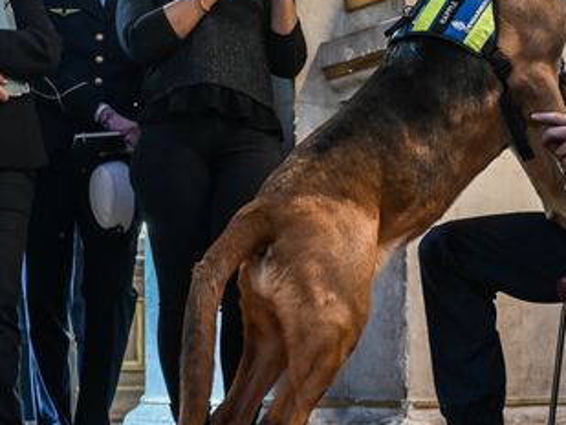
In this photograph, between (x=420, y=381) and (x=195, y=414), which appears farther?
(x=420, y=381)

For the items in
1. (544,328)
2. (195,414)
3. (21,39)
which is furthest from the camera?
(544,328)

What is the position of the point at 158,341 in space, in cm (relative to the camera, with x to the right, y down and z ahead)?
(-31, 33, 338)

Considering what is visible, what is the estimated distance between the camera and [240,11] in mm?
3419

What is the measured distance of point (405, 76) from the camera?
2.81 meters

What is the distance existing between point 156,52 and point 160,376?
1202 millimetres

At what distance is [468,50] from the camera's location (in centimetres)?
282

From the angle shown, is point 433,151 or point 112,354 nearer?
point 433,151

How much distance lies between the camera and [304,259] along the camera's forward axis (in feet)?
8.10

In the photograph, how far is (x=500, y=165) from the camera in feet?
12.3

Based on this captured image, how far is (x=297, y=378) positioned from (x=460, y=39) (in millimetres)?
840

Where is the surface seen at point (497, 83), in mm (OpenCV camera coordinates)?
(466, -281, 2836)

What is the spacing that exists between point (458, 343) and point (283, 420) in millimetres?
522

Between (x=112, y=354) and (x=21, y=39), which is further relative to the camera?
(x=112, y=354)

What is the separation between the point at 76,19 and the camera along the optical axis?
4079 millimetres

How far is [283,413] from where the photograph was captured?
8.27 ft

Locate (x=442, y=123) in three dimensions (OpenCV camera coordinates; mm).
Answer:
(338, -188, 2773)

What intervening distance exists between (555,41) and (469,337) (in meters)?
0.68

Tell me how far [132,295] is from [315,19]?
98cm

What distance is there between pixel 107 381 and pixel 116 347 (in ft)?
0.33

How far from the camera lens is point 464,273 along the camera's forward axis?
9.43ft

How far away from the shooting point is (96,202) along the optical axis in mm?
3717

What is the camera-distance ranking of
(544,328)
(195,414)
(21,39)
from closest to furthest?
(195,414)
(21,39)
(544,328)
